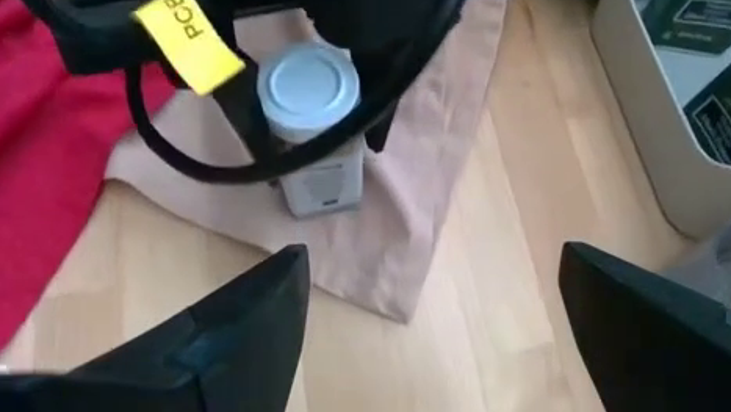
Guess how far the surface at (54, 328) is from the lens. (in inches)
I'd say 11.4 inches.
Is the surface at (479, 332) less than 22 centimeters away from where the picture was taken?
no
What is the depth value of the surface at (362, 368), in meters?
Close to 0.280 meters.
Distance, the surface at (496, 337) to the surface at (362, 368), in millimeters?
Roughly 76 millimeters.
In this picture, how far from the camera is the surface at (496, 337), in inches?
11.2 inches, roughly.
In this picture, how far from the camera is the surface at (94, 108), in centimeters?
32.0 centimeters.
